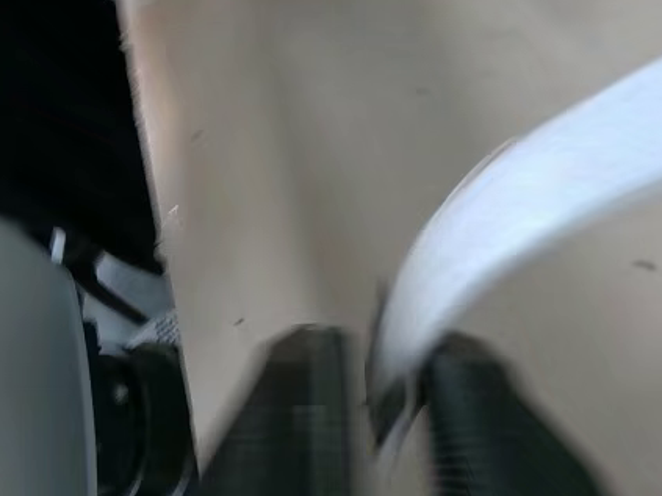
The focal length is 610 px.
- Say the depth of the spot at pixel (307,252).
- 0.176 m.
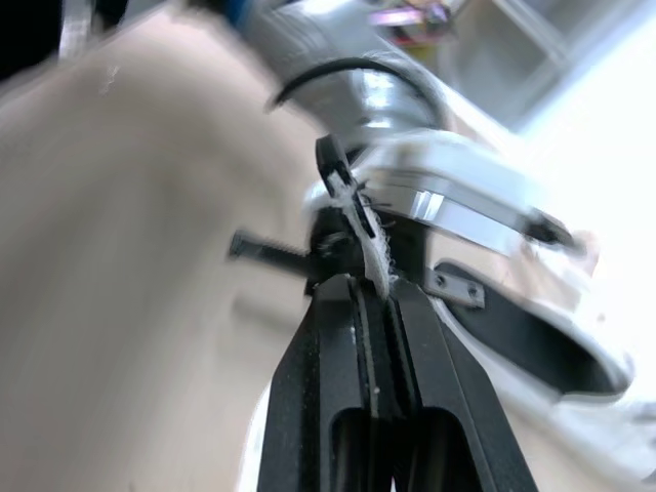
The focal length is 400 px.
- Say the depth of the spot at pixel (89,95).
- 0.231 m.
